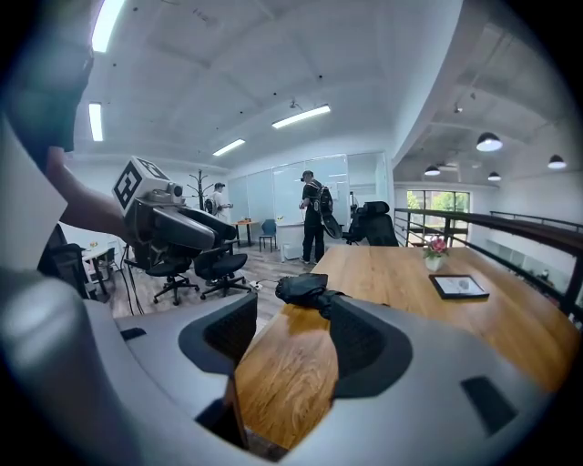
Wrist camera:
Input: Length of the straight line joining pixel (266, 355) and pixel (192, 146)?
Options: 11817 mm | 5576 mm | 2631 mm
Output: 5576 mm
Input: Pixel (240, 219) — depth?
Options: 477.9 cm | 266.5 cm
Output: 477.9 cm
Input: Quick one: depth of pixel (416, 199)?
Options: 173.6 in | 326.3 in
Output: 173.6 in
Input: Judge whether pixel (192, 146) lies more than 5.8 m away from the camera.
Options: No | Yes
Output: No
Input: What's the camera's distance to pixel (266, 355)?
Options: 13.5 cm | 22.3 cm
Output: 22.3 cm
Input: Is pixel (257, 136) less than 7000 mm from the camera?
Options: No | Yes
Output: Yes
